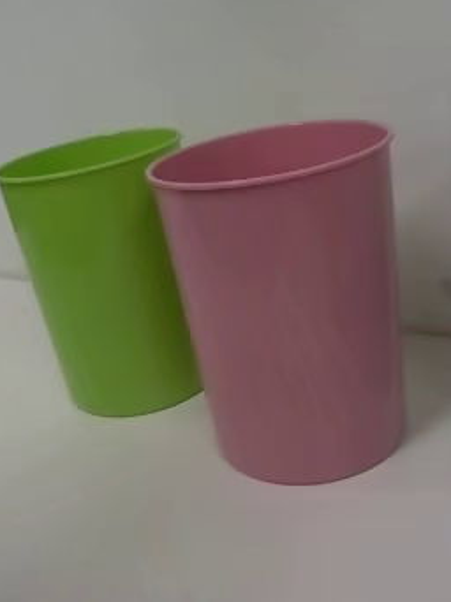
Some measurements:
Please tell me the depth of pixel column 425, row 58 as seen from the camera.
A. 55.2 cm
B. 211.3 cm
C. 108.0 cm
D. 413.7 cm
A
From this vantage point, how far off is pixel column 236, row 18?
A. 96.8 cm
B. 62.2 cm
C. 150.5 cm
B
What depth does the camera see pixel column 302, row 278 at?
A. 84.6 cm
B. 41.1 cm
B
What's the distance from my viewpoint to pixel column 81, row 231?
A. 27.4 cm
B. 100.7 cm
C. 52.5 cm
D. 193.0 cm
C
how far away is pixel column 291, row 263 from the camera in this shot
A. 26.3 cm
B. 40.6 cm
B
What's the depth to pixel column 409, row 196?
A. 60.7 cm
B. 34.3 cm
A
